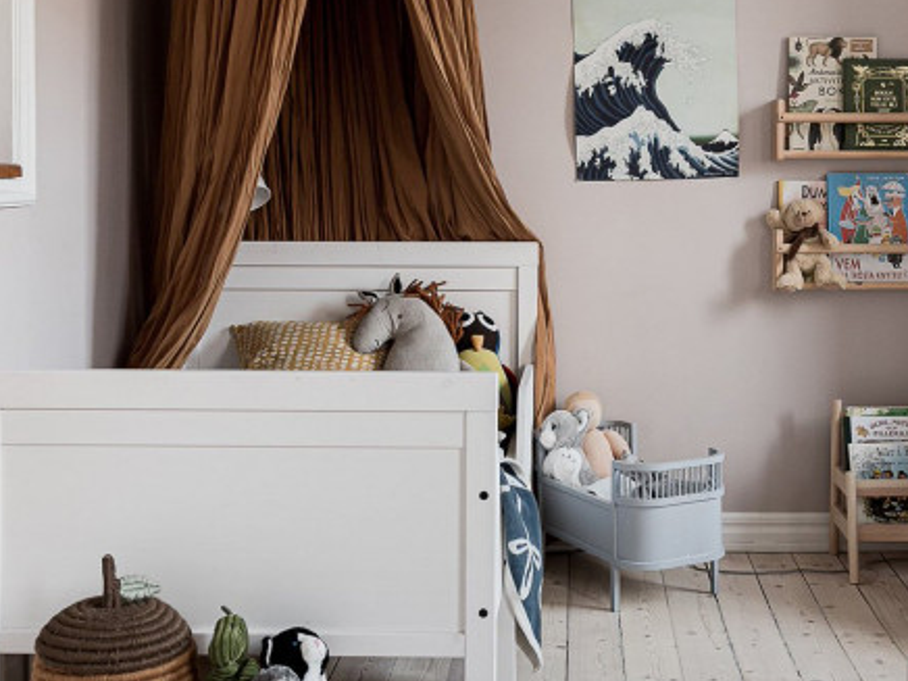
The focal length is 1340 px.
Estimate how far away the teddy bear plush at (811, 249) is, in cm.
383.2
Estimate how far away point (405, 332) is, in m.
3.354
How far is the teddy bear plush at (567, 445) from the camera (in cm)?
356.6
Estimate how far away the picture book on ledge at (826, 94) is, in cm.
388.1
